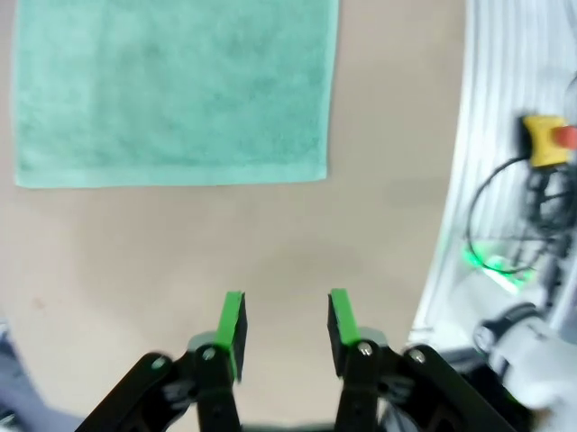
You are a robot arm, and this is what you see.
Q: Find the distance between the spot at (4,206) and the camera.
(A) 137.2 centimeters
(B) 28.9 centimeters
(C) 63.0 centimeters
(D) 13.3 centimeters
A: B
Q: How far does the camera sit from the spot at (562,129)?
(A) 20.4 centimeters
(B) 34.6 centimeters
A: B
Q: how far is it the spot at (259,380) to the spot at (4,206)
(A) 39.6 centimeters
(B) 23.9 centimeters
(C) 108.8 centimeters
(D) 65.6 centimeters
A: A
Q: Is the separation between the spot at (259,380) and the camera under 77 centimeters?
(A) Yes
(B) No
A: A
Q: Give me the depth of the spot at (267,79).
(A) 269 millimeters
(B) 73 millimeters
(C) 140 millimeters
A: A
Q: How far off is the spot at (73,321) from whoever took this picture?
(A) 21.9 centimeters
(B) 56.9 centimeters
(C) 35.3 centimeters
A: C
